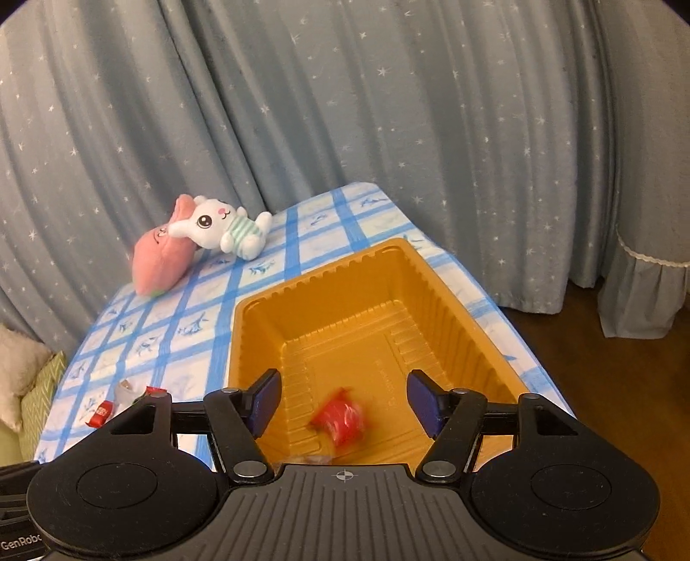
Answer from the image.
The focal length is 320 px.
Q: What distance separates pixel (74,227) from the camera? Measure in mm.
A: 709mm or so.
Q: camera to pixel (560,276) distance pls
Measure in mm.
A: 1009mm, roughly.
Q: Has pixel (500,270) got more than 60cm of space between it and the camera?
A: yes
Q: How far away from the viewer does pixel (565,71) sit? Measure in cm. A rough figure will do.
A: It's roughly 58cm from the lens.
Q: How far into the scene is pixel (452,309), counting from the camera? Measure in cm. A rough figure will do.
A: Pixel (452,309) sits about 25cm away.
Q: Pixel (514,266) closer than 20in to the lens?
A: no
